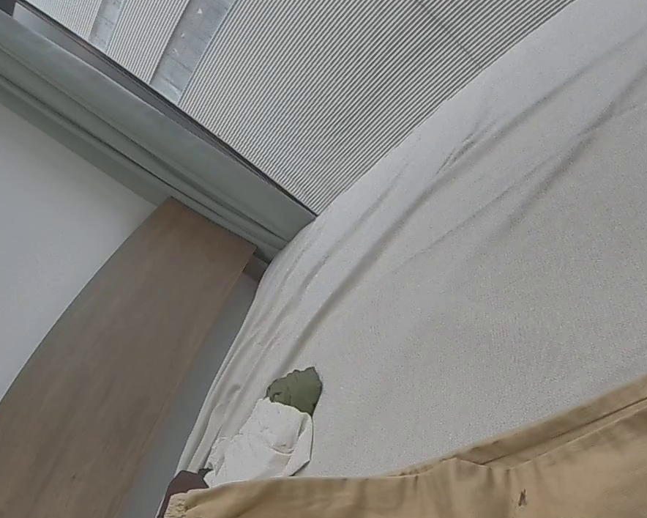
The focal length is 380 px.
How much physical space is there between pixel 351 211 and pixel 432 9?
0.623m

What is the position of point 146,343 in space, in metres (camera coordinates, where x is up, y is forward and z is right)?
(-0.228, 1.061, -0.523)

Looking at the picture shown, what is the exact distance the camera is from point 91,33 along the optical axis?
1251 mm

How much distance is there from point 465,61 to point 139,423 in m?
1.338

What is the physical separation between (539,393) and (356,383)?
240 mm

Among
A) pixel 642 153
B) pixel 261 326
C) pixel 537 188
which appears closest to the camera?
pixel 642 153

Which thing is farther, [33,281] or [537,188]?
[33,281]

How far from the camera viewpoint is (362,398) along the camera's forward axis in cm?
39.0

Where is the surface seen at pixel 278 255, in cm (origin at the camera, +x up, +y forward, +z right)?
(1.5, 143.8, -16.8)

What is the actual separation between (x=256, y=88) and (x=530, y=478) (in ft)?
4.322

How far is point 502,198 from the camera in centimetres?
40.4

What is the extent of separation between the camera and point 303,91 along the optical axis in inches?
47.51

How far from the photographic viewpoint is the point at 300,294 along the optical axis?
0.851m

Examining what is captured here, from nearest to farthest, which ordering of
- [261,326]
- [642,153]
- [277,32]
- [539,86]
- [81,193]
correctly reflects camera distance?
[642,153] < [539,86] < [261,326] < [277,32] < [81,193]

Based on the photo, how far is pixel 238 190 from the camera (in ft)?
4.386

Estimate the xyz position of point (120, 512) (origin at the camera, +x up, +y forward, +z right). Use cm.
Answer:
(-58.4, 75.2, -52.2)

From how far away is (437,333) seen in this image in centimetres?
35.3

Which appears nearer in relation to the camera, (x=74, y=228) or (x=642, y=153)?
(x=642, y=153)

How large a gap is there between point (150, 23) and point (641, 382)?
155.0 cm

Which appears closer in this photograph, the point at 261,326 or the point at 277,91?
the point at 261,326

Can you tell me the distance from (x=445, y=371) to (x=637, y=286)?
0.560ft

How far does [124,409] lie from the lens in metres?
0.916

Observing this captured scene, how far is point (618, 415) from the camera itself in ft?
0.494
